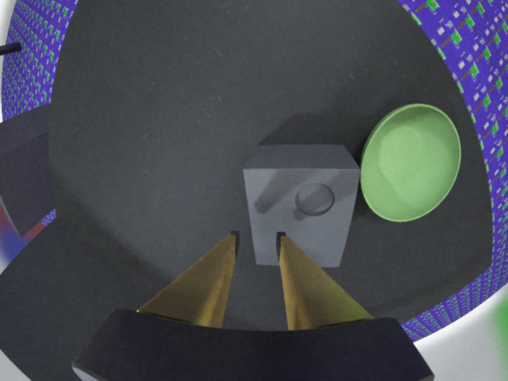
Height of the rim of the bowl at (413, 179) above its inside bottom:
3 cm
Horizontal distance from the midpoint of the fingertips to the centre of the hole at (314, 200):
5 cm
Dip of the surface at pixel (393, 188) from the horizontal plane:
32 deg
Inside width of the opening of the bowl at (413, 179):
12 cm
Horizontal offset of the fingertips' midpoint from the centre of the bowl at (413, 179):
15 cm
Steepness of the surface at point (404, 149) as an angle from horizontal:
0 deg
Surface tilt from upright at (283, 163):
0 deg
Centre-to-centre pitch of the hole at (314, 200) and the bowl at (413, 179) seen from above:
10 cm
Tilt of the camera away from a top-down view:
32 deg
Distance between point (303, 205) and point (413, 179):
14 cm
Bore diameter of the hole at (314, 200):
3 cm
